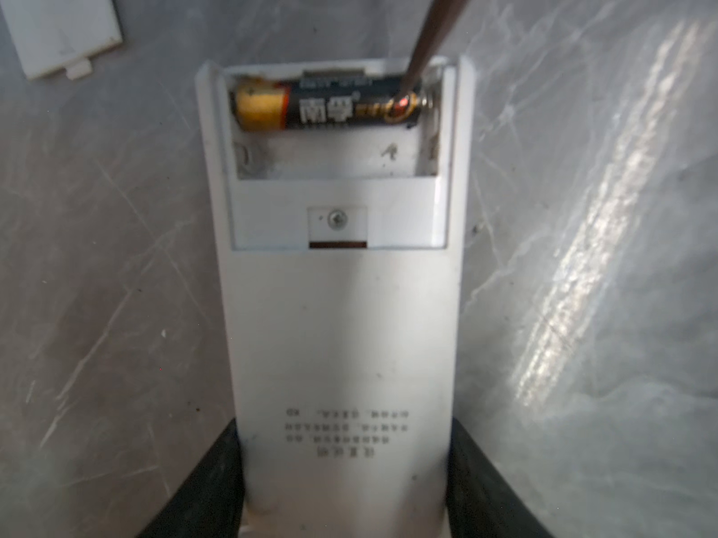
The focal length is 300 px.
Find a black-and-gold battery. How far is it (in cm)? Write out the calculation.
Location: (321, 101)
Edges: (231, 104), (426, 98)
Span in pixels = √((426 − 231)² + (104 − 98)²) = 195 px
Physical span ≈ 4.4 cm
Depth = focal length × physical span / span in pixels = 300 × 4.4 / 195 = 6.8 cm
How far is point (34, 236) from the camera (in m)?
0.138
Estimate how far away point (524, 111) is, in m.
0.076
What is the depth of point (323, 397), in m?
0.076
